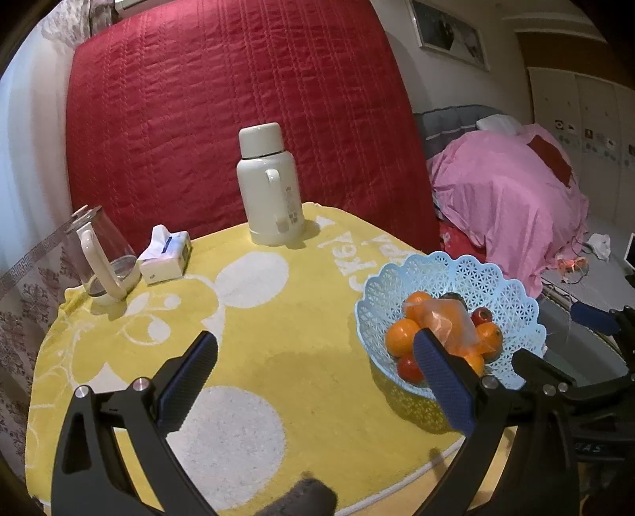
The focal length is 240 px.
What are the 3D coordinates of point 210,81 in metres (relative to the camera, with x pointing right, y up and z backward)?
(-0.445, 0.767, -0.757)

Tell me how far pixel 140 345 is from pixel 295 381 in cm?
25.1

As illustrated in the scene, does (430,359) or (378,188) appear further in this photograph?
(378,188)

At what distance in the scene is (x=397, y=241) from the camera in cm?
46.5

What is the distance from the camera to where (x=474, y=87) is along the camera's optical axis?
1497mm

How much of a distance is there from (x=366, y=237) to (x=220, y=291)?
294 mm

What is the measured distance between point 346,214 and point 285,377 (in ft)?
1.47

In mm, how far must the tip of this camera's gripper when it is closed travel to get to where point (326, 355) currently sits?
146

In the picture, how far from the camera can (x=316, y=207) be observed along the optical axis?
2.058 ft

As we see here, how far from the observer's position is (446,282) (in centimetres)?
29.5

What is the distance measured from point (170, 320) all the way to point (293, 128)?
2.955 ft

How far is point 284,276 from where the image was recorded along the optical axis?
0.40 m

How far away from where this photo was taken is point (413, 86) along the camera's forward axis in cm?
135.4

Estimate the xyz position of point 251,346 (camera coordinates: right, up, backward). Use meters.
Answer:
(-0.079, -0.104, -0.282)

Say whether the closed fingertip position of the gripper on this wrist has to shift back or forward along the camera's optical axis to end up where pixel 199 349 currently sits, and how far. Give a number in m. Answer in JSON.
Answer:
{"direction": "back", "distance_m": 0.040}

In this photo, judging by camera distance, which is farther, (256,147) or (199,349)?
(256,147)

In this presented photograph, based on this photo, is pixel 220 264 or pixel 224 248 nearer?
pixel 220 264

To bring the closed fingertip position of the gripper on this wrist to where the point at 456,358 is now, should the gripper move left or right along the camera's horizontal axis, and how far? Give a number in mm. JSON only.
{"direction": "right", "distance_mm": 55}

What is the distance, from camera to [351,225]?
0.53m

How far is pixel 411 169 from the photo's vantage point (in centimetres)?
111.2

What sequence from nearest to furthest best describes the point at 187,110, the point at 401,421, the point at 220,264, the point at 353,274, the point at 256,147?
1. the point at 401,421
2. the point at 353,274
3. the point at 256,147
4. the point at 220,264
5. the point at 187,110

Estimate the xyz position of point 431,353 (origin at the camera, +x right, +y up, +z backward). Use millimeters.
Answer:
(49, -38, -89)

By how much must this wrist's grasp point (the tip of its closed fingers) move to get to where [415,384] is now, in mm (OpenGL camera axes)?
(90, -75, -57)

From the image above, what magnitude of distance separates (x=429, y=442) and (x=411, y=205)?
1.16 metres

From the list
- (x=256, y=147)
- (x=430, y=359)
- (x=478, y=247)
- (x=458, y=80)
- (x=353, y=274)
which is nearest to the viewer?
(x=430, y=359)

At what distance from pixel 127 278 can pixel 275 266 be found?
325 millimetres

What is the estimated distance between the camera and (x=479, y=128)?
135.5cm
